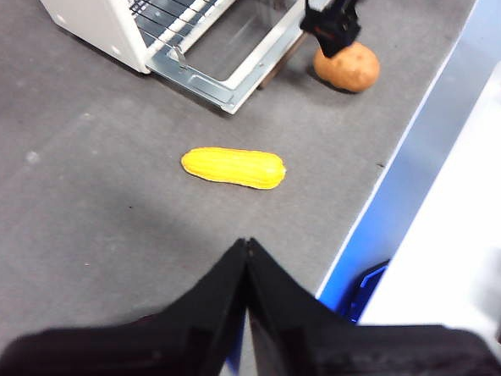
the potato lateral position vs fingertips: right 13.4 cm
fingertip-to-corn lateral offset: left 1.6 cm
tool tip to the corn along axis: 33.8 cm
the potato camera depth: 51.2 cm
